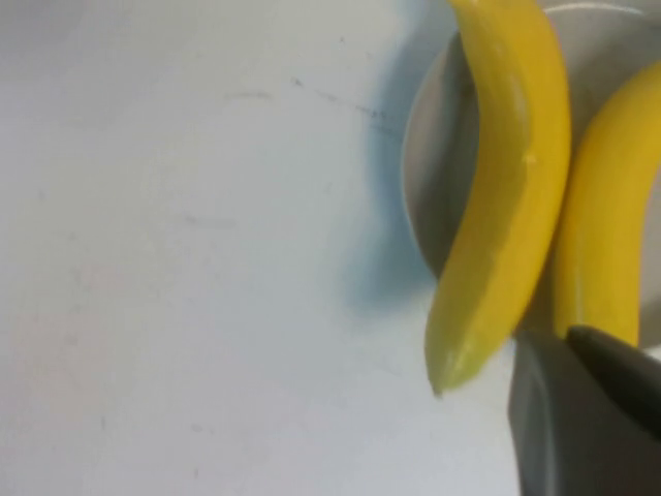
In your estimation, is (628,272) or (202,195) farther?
(202,195)

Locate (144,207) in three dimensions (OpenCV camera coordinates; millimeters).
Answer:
(-92, -25, 322)

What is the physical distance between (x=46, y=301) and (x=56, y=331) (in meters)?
0.02

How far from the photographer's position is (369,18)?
0.32 m

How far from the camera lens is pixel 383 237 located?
326mm

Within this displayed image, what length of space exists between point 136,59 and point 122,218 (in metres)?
0.08

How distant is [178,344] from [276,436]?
7.1cm

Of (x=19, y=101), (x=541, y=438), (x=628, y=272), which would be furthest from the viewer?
(x=19, y=101)

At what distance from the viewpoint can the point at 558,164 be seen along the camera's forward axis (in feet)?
0.87

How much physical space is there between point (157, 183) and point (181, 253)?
0.125ft

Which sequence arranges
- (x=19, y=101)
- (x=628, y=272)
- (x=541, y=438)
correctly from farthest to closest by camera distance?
1. (x=19, y=101)
2. (x=628, y=272)
3. (x=541, y=438)

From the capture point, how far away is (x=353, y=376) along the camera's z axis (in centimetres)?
33.0

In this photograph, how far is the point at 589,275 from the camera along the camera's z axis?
0.28 metres

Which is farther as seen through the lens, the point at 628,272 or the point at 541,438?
the point at 628,272

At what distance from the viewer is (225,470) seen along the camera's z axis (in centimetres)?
33.1

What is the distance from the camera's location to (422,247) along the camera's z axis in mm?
319

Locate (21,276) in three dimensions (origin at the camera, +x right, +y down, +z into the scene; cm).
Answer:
(-15.4, 1.1, 32.2)

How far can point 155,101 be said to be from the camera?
31.9 centimetres

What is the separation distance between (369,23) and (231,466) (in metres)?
0.24

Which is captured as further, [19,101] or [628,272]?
[19,101]

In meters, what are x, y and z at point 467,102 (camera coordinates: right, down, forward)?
(0.074, -0.078, 0.319)

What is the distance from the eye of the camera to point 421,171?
0.32m

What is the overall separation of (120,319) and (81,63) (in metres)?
0.13
